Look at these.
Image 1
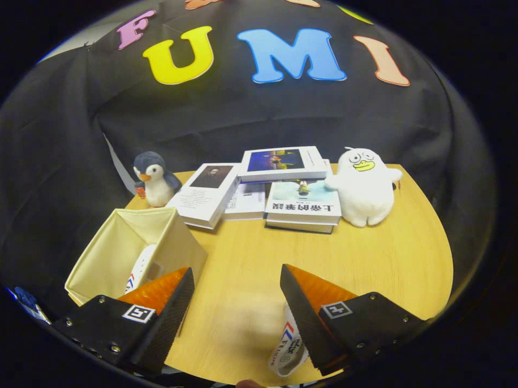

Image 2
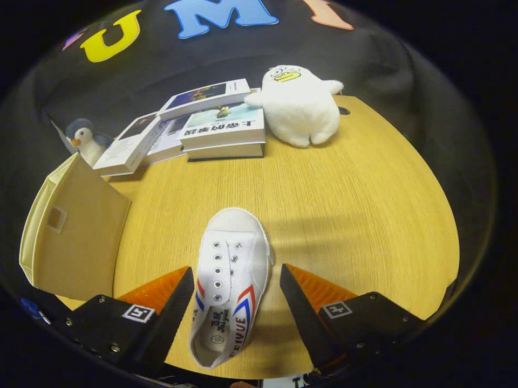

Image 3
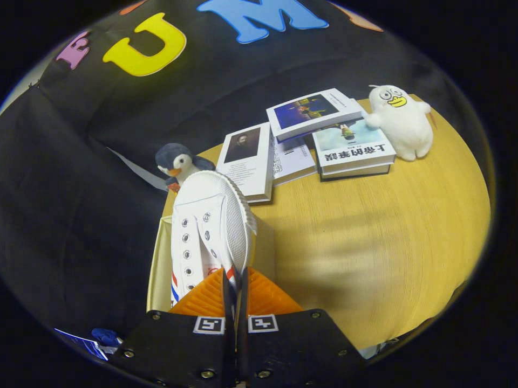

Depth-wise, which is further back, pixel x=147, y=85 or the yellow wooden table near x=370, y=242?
My answer is pixel x=147, y=85.
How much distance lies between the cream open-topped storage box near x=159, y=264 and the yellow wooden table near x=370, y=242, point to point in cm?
Roughly 41.6 cm in a straight line.
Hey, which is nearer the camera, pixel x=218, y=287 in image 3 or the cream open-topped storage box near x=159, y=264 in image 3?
pixel x=218, y=287 in image 3
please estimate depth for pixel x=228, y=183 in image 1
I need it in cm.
It's about 51.3 cm away.
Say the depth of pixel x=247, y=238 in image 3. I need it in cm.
I'd estimate 13.9 cm.
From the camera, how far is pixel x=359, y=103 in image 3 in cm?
I'd estimate 46.9 cm.
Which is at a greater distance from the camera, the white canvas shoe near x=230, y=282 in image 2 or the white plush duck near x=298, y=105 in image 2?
The white plush duck sits farther back.
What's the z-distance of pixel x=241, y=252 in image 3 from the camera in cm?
13.3 cm from the camera.
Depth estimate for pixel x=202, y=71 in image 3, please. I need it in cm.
Roughly 47.7 cm.
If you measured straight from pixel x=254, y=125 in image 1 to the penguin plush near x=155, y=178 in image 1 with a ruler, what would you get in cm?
roughly 46.1 cm
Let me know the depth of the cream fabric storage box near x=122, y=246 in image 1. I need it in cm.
Close to 30.6 cm.
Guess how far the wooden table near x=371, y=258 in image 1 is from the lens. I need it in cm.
I'd estimate 31.2 cm.
